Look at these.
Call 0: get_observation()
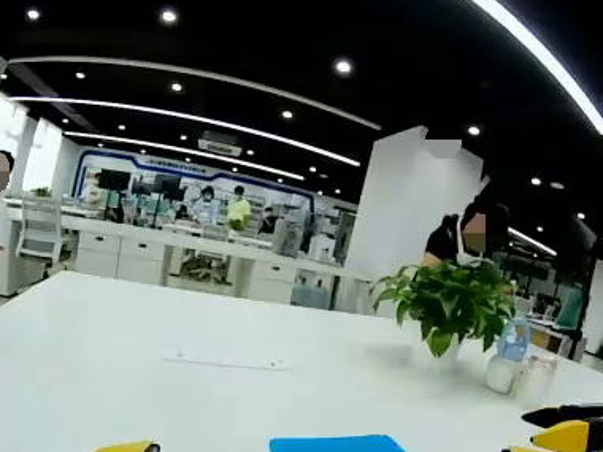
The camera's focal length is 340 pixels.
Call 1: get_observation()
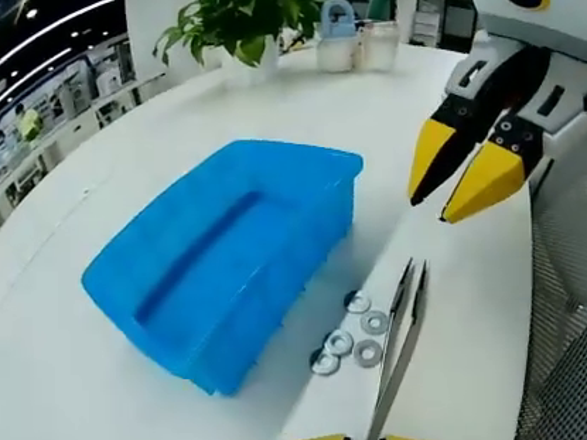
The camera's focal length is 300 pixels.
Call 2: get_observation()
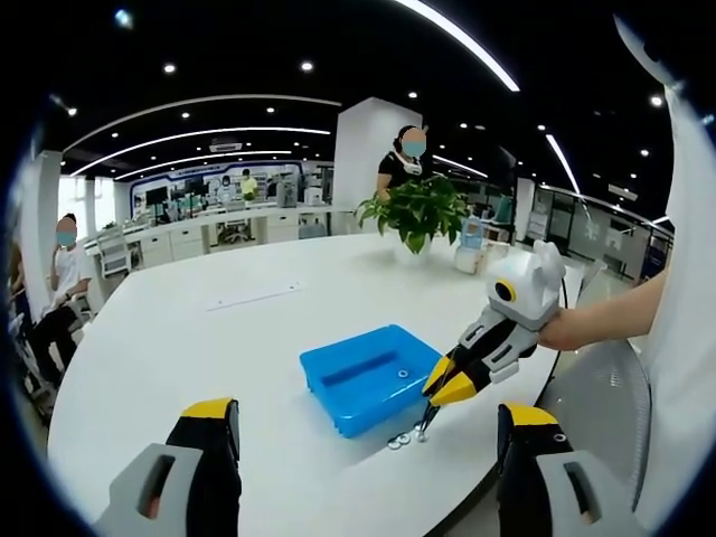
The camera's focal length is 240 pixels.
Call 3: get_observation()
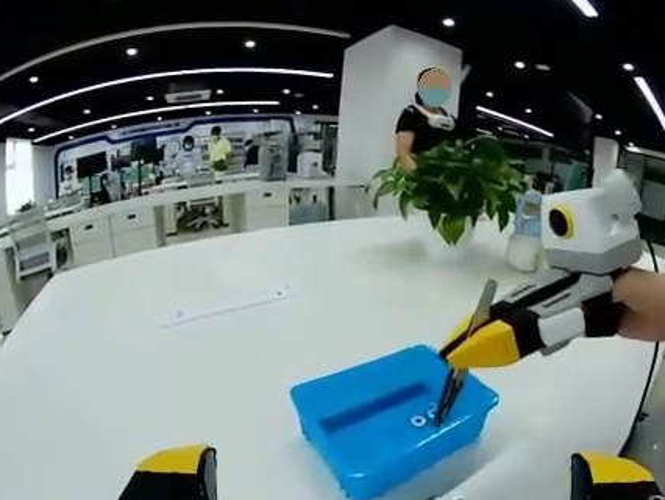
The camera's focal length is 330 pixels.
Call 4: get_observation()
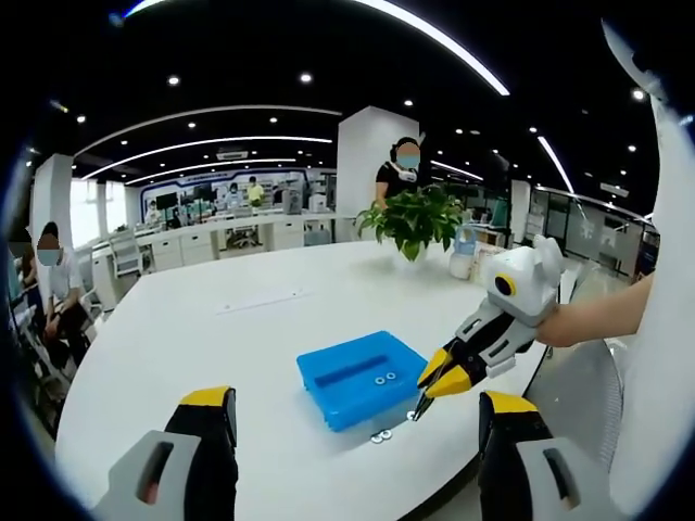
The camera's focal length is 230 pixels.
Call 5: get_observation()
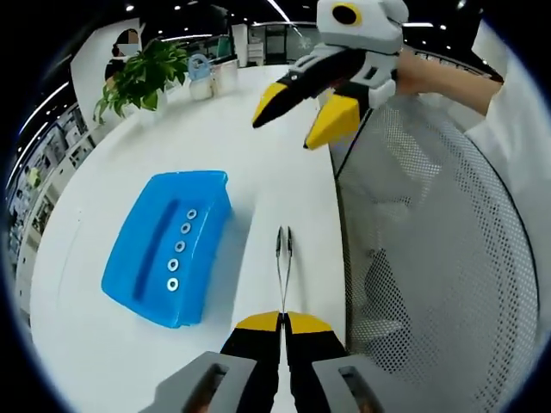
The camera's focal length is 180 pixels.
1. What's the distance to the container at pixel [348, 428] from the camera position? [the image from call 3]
1.0 ft
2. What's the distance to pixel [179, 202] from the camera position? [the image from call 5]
0.7 ft
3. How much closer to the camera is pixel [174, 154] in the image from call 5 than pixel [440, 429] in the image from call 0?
0.6 ft
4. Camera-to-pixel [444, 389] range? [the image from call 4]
0.6 ft
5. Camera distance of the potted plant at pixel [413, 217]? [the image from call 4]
2.4 ft
